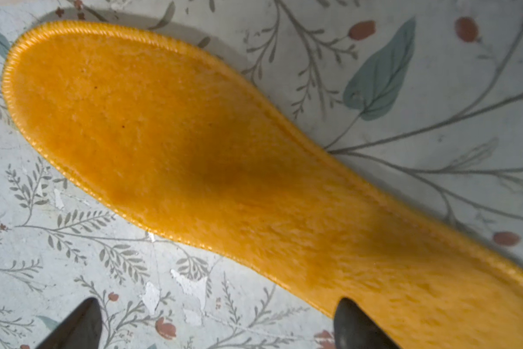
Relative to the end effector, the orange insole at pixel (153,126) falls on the left.
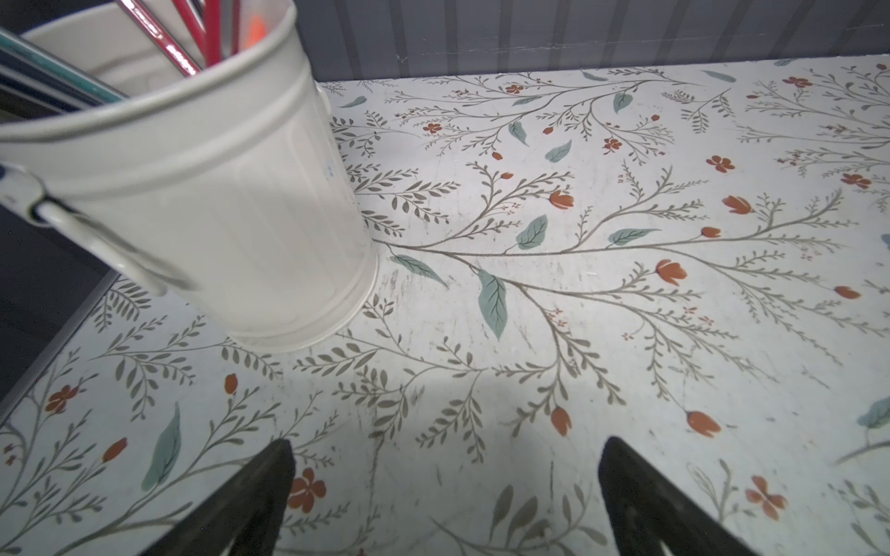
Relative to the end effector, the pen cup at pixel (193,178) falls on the left.
